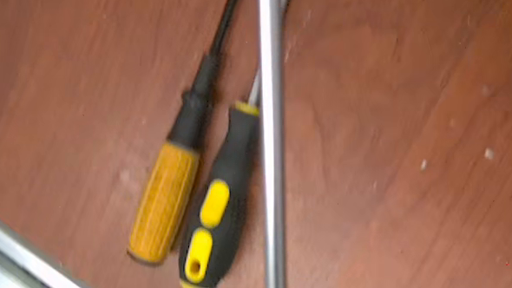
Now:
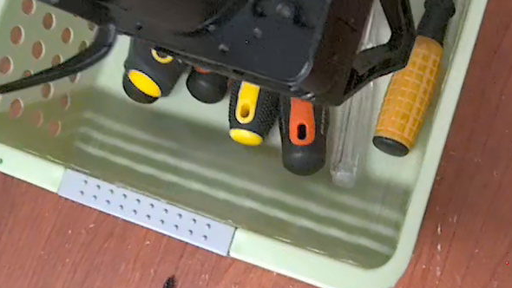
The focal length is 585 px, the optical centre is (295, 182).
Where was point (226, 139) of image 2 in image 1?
out of view
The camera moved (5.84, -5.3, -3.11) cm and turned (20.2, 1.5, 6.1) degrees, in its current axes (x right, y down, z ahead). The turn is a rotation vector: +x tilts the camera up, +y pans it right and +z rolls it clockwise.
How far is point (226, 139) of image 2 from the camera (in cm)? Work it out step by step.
Match in image 1: out of view, so can't triangulate
Depth by eye ≈ 32.0 cm
